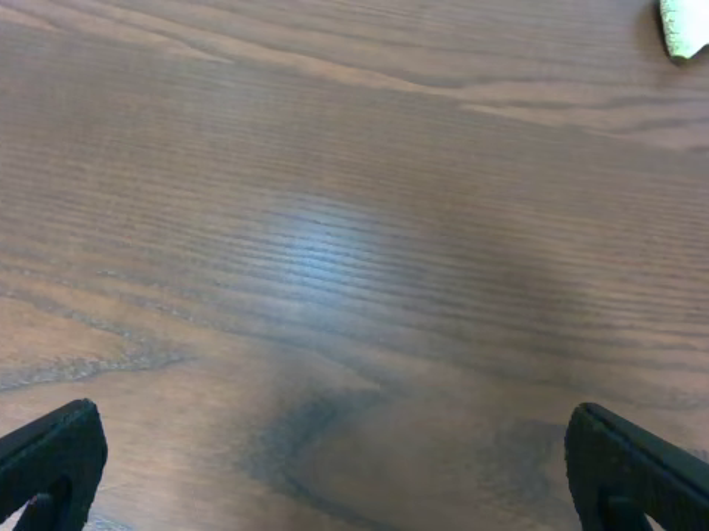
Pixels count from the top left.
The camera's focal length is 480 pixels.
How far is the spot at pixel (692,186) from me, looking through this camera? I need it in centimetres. Depth: 28.1 centimetres.
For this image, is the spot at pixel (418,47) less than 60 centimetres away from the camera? yes
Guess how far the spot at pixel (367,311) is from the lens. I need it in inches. It's roughly 8.2 inches from the lens.
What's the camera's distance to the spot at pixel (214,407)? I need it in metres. 0.179 metres, roughly.
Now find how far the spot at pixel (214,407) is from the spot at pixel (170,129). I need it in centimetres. They're about 14.8 centimetres apart.
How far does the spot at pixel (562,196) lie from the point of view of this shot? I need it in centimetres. 26.2 centimetres from the camera.
